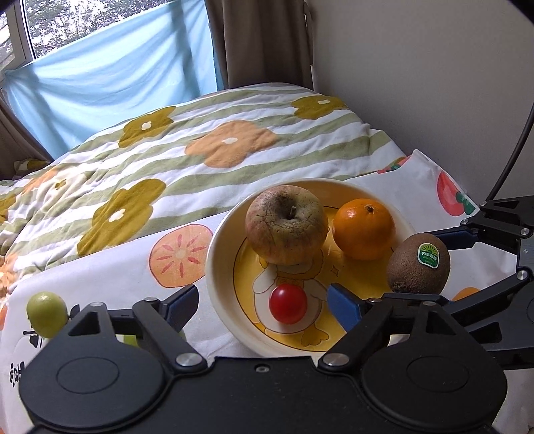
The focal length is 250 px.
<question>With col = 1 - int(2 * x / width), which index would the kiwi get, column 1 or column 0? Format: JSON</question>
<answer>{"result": "column 0"}</answer>
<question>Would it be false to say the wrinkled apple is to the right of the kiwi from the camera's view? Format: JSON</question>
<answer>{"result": "yes"}</answer>
